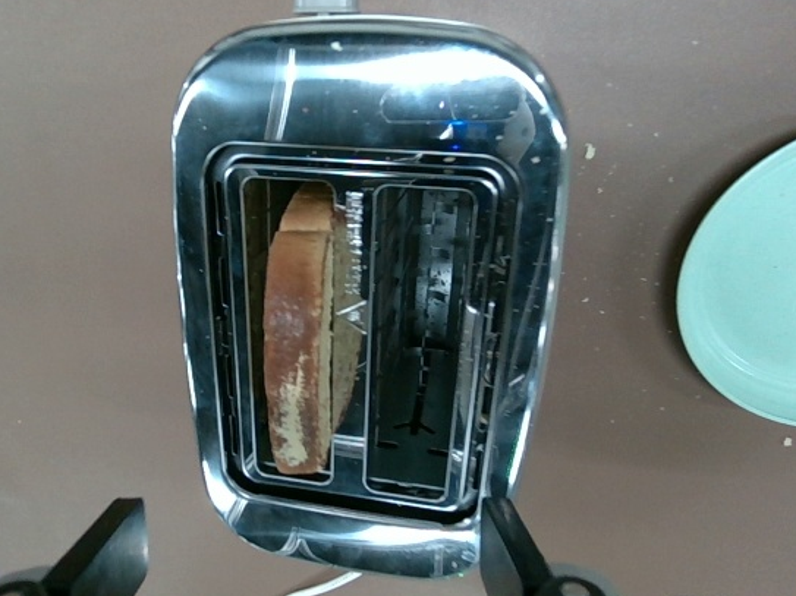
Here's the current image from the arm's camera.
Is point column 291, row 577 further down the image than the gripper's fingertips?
yes
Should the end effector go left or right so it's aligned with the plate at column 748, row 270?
right
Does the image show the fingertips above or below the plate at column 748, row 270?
below
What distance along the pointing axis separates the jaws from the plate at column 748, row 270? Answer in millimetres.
198 millimetres
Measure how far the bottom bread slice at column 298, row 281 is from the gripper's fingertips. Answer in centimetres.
7.0 centimetres
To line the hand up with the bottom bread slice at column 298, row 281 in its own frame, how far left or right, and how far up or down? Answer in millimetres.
7 millimetres to the left; 64 millimetres up
